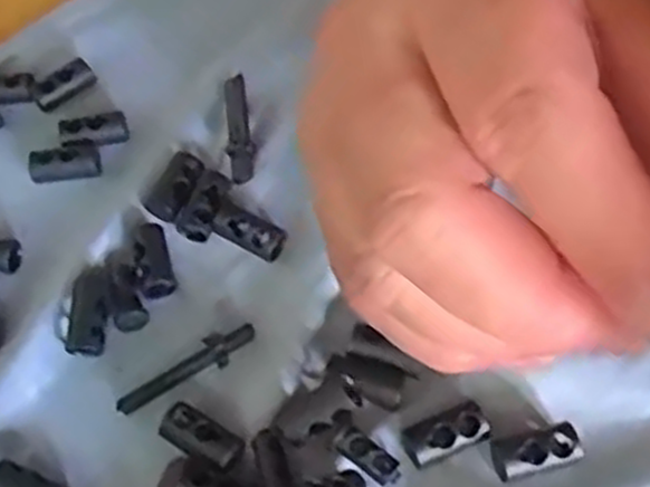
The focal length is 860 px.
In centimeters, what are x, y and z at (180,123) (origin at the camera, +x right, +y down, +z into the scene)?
(-4.1, -3.4, 23.9)

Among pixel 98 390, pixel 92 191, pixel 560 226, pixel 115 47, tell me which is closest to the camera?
pixel 560 226

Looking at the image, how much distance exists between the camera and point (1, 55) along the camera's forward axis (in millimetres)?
252

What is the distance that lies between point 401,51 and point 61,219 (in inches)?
4.76

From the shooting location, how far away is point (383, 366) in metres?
0.199

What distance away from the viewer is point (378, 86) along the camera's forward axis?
0.142 metres

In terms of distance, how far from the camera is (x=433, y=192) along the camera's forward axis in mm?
133

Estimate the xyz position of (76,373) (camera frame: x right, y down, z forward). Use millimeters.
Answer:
(-59, 31, 206)

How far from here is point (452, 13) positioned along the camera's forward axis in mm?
137

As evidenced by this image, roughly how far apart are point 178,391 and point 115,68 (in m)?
0.105

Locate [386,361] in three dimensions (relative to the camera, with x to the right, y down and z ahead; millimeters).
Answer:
(14, 27, 200)

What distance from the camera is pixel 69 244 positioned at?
8.72 inches

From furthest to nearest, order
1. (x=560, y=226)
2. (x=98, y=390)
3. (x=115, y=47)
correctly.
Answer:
(x=115, y=47), (x=98, y=390), (x=560, y=226)

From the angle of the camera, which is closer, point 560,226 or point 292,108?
point 560,226

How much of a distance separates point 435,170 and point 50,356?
11.6 centimetres

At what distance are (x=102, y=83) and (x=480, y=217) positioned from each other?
154 millimetres

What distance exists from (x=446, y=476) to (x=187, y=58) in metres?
0.142

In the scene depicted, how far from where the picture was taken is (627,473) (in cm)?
19.0

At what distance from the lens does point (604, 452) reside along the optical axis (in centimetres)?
19.1

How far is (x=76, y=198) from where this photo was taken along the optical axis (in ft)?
0.760

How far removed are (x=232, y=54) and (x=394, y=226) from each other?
0.456 ft

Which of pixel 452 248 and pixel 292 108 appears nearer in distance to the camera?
pixel 452 248

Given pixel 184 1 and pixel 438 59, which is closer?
pixel 438 59
